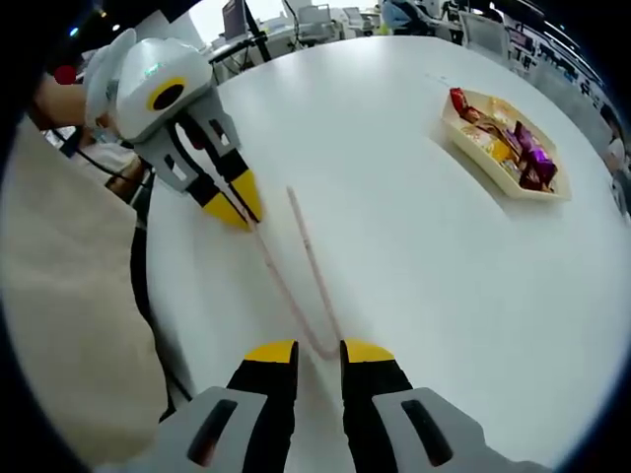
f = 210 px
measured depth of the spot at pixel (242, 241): 18.6 cm
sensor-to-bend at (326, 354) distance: 13.3 cm
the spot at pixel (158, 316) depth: 17.4 cm
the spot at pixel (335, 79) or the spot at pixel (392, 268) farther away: the spot at pixel (335, 79)
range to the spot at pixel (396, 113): 22.2 cm
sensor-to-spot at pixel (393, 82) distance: 26.5 cm
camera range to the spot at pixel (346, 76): 29.9 cm
